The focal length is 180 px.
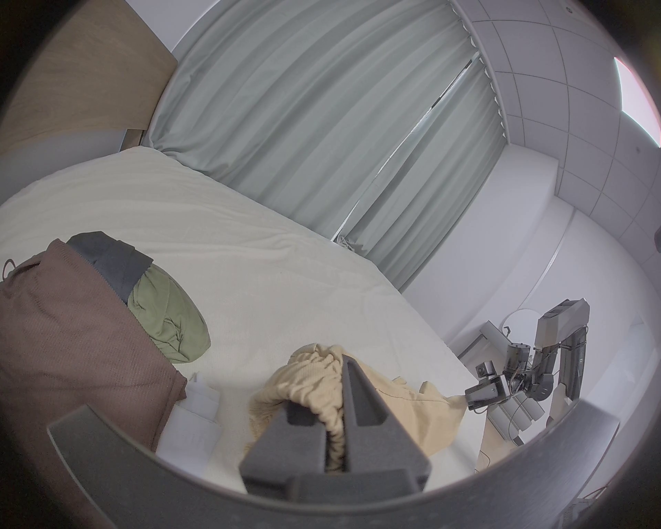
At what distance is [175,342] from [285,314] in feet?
0.773

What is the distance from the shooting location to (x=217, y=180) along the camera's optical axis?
2.834 feet

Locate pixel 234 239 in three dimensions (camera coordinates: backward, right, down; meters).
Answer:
(-0.493, -0.284, -0.075)

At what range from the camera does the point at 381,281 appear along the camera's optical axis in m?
1.330

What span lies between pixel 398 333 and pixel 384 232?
42.88 inches

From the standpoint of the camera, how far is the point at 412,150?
1.178 m

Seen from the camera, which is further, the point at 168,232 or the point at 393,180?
the point at 393,180

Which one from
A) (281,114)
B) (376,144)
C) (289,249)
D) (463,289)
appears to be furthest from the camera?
(463,289)

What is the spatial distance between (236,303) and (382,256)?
1.663 m

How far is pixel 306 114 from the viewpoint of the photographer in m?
0.826

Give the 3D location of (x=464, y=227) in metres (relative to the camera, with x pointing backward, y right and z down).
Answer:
(-1.863, 1.669, -0.459)

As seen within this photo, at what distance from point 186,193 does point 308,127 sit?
76.9 centimetres

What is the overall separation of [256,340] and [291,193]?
3.352 feet

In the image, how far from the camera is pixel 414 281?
2.176 metres

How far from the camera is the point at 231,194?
2.716ft

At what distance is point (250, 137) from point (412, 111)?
3.805ft

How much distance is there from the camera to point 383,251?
177.2cm

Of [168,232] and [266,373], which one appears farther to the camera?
[168,232]

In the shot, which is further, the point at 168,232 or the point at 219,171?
the point at 219,171

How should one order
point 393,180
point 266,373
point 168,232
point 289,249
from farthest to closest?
point 393,180 → point 289,249 → point 168,232 → point 266,373

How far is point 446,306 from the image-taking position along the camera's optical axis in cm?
191.1

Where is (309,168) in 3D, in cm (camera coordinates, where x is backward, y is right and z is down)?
(-104.0, -13.1, -60.7)

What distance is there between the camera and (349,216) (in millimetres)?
1384
